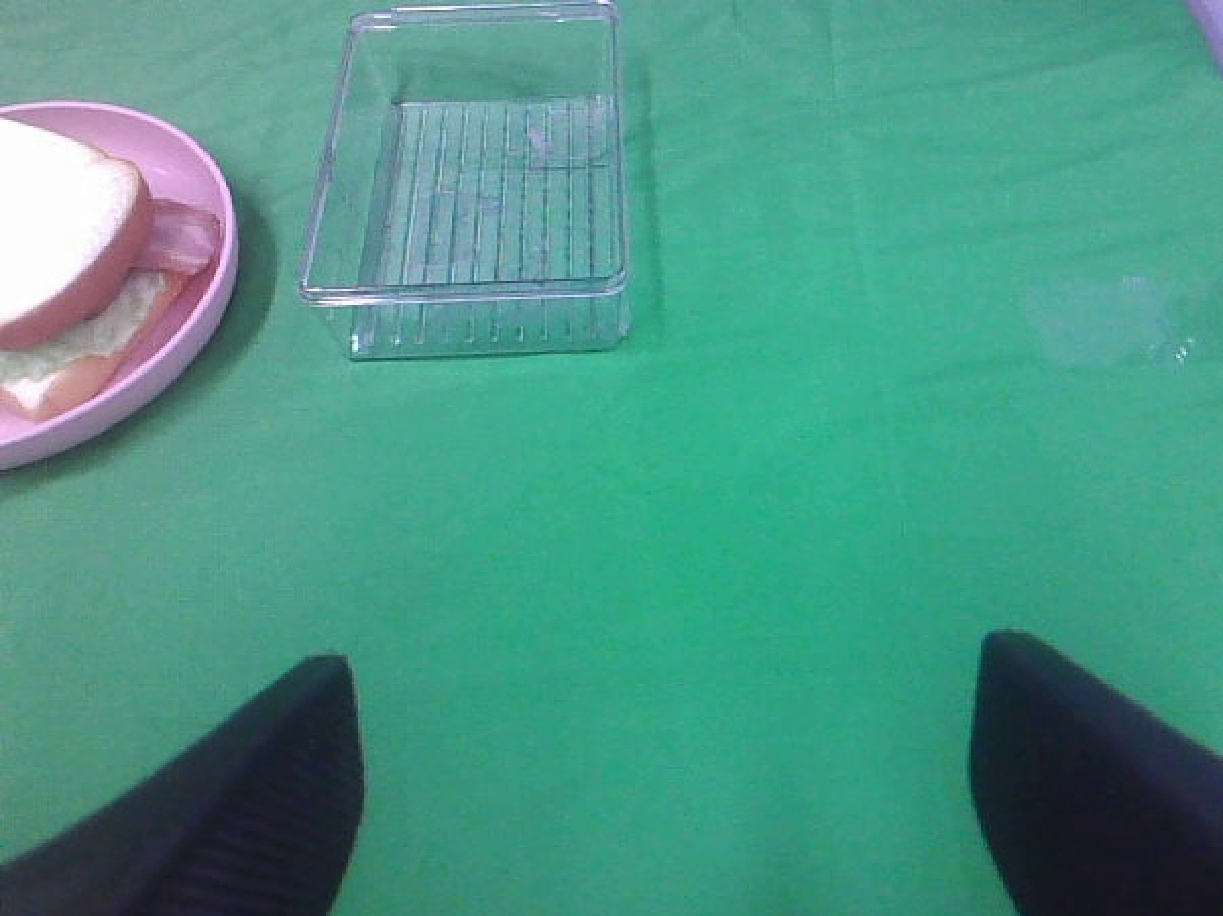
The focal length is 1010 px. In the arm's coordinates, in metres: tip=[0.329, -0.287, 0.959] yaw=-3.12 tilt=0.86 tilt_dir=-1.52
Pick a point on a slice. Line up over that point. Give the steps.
Slice: pixel (74, 204)
Where the gripper would land: (657, 901)
Gap right in the image ≈ -0.237 m
Gap up in the image ≈ 0.261 m
Image right, in the arm's axes = (cos(yaw), sin(yaw)) = (cos(-3.12), sin(-3.12)) = (-1.000, -0.022)
Image up, in the arm's axes = (-sin(yaw), cos(yaw)) = (0.022, -1.000)
Move = gap right × image right + gap up × image up = -0.237 × (-1.000, -0.022) + 0.261 × (0.022, -1.000) = (0.243, -0.256) m
Goal = tip + move = (0.329, -0.287) + (0.243, -0.256) = (0.572, -0.543) m
Length of the move = √(0.243² + (-0.256)²) = 0.353 m
Lined up already (within 0.02 m)? 0.353 ≥ 0.02, so no
